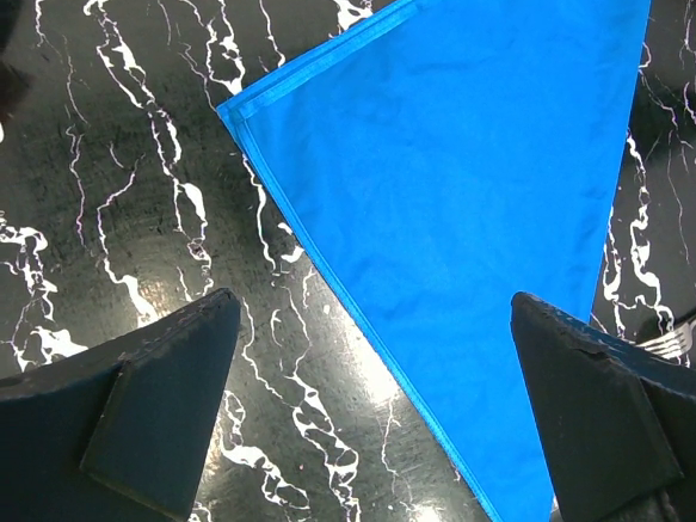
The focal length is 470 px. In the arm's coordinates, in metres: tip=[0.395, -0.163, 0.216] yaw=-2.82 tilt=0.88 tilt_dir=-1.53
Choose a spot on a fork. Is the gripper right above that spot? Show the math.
Fork: at (675, 343)
Spot straight below the gripper: (294, 256)
Gap right in the image ≈ 0.368 m
Gap up in the image ≈ -0.090 m
Image right, in the arm's axes = (cos(yaw), sin(yaw)) = (cos(-2.82), sin(-2.82)) = (-0.949, -0.316)
Image up, in the arm's axes = (-sin(yaw), cos(yaw)) = (0.316, -0.949)
Move = gap right × image right + gap up × image up = 0.368 × (-0.949, -0.316) + (-0.090) × (0.316, -0.949) = (-0.378, -0.031) m
New position = tip + move = (0.395, -0.163) + (-0.378, -0.031) = (0.017, -0.194) m
Length of the move = √((-0.378)² + (-0.031)²) = 0.379 m
Lined up (within 0.02 m)? 0.379 ≥ 0.02, so no
